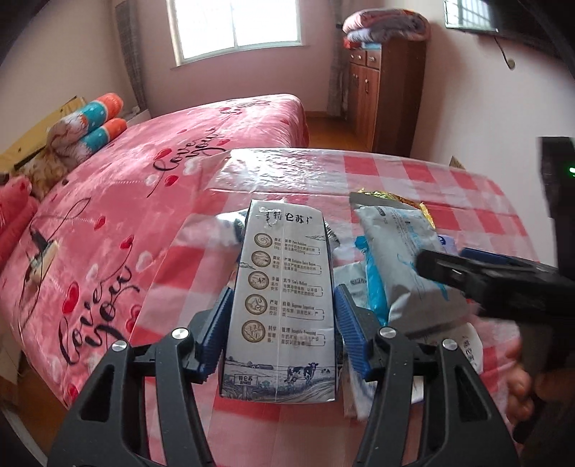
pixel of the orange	orange not visible
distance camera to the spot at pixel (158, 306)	20.5cm
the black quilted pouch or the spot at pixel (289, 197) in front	not visible
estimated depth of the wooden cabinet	106.9cm
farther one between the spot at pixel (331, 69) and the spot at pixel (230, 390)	the spot at pixel (331, 69)
